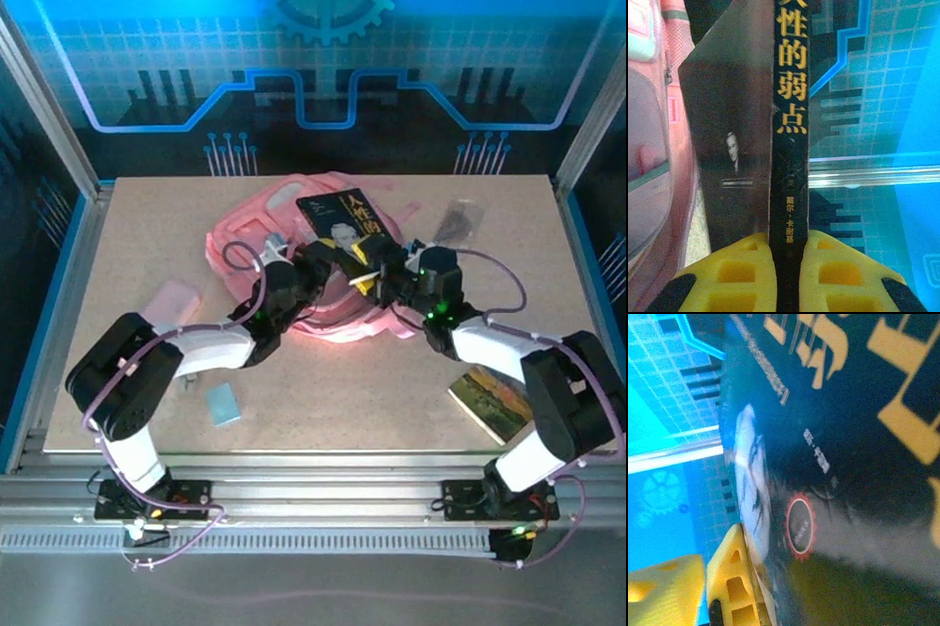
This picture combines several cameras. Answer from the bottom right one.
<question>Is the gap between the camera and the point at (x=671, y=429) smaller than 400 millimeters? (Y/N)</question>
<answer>N.</answer>
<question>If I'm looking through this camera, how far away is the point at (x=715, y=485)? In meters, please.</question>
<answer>0.791 meters from the camera.</answer>
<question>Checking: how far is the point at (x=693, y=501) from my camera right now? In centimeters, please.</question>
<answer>The camera is 77.3 centimeters from the point at (x=693, y=501).</answer>
